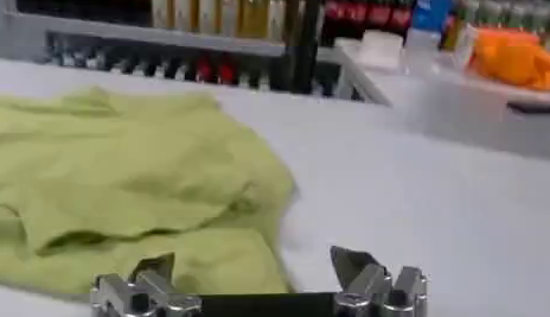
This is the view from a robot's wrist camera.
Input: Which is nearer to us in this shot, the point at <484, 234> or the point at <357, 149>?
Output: point at <484, 234>
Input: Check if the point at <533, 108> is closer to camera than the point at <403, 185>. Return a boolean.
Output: false
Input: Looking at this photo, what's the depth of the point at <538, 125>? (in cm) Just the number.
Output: 65.3
